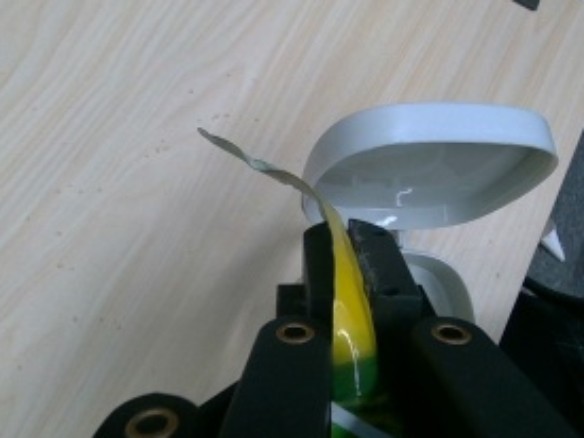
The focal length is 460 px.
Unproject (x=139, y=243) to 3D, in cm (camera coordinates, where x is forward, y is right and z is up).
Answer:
(27.9, -9.2, -1.5)

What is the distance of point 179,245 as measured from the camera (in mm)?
282

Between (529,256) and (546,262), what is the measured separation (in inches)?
32.89

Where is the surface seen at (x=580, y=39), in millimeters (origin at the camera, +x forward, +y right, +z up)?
(366, 233, 145)

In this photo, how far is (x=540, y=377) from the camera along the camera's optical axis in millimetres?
372

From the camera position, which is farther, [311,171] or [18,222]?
[18,222]

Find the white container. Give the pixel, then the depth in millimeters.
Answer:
[432,166], 157 millimeters

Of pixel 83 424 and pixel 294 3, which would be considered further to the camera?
pixel 294 3

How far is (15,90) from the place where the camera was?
0.294 meters

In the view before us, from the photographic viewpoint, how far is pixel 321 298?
0.275ft

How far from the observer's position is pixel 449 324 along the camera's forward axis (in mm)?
73

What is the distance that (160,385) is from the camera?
25.9cm

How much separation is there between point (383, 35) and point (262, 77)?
9.9 cm

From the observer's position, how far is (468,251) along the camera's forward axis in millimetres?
305

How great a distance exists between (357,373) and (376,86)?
28.3 cm

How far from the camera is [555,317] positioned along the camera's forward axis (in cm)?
39.9

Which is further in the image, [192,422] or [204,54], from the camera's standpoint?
[204,54]

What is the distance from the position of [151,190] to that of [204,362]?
4.30 inches
